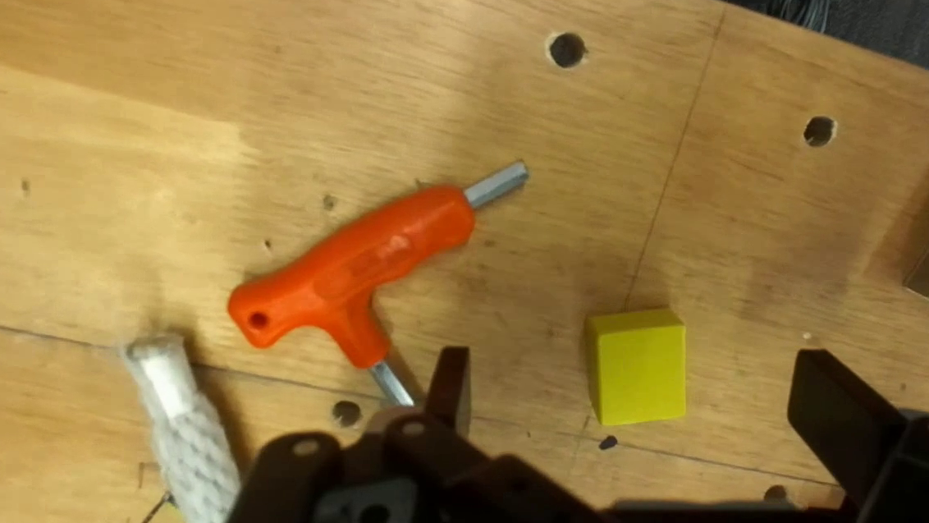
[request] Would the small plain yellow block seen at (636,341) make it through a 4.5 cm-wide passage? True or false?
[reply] True.
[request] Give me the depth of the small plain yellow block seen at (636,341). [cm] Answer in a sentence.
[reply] The small plain yellow block seen at (636,341) appears at a camera distance of 17.9 cm.
